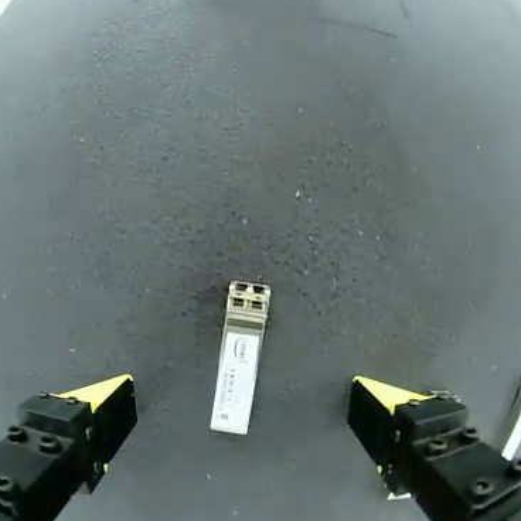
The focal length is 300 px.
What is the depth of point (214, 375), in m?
0.108
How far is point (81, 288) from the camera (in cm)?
11.2
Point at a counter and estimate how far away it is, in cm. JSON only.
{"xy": [271, 139], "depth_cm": 11.1}
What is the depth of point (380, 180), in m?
0.108
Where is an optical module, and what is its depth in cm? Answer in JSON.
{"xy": [238, 377], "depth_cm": 10.3}
